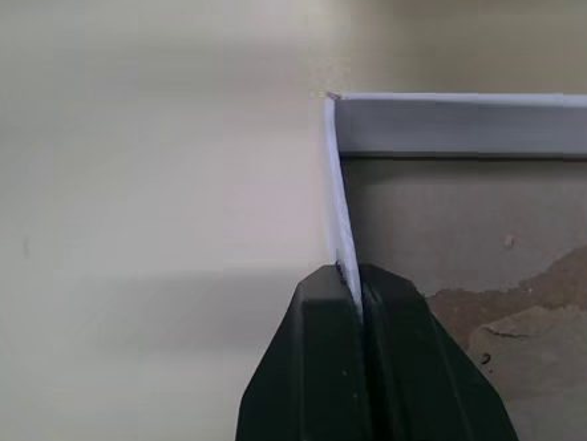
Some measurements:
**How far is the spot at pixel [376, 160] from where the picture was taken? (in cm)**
~11.7 cm

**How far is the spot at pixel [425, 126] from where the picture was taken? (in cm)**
~11.3 cm

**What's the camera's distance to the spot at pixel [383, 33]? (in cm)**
~16.4 cm

